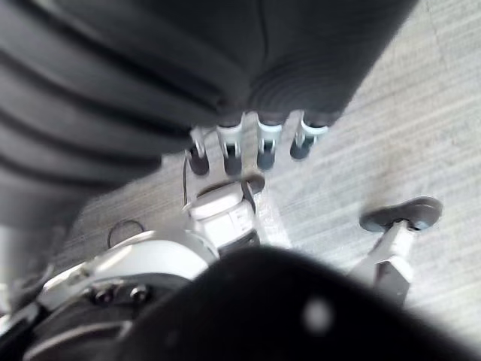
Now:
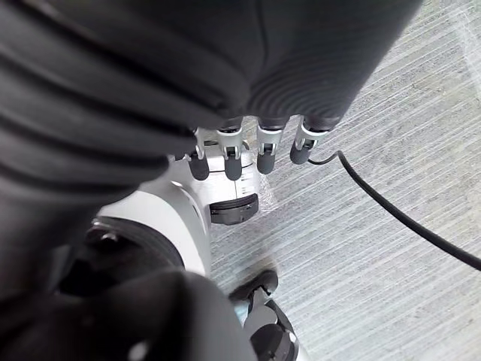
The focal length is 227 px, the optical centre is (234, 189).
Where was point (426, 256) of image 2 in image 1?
[441, 312]
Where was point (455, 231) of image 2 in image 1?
[476, 292]
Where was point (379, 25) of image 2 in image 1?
on the gripper
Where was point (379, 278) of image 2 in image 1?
hidden
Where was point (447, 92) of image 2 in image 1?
out of view
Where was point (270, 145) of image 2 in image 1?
on the gripper
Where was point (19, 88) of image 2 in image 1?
on the gripper
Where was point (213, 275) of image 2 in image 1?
hidden
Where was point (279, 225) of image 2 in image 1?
hidden
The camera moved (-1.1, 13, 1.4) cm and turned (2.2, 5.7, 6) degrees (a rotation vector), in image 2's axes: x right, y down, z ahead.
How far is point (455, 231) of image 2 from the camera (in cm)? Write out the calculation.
In image 1: (476, 292)
Lens distortion: too large to triangulate
Depth ≈ 71.5 cm
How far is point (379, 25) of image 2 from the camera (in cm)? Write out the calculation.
In image 1: it moves with the camera, so can't triangulate
Depth ≈ 5.7 cm
